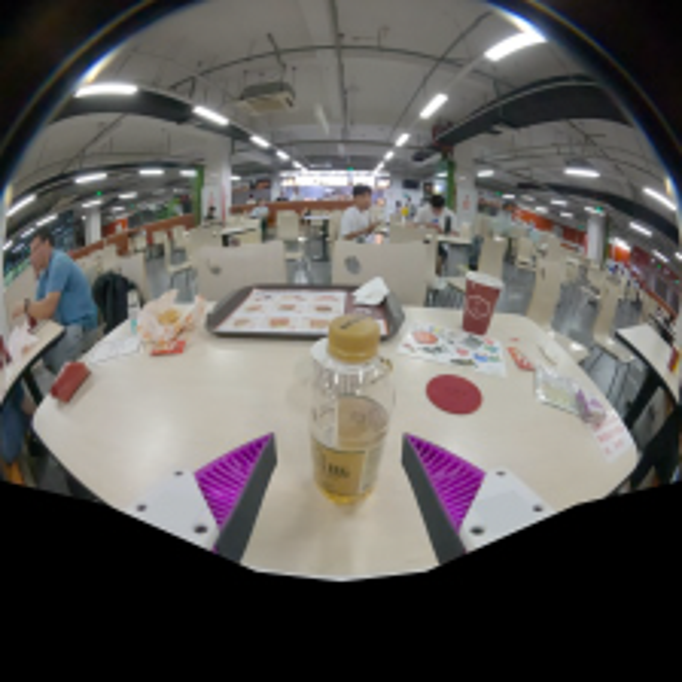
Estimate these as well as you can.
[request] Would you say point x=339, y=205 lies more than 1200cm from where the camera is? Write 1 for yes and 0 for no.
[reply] 0
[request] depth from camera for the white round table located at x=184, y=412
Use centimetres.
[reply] 31.0
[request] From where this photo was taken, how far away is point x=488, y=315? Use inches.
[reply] 20.1
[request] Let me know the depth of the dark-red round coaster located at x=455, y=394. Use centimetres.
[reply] 36.4
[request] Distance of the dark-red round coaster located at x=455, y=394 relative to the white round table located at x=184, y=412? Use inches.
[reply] 15.4
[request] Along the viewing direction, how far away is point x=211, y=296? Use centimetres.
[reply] 89.5
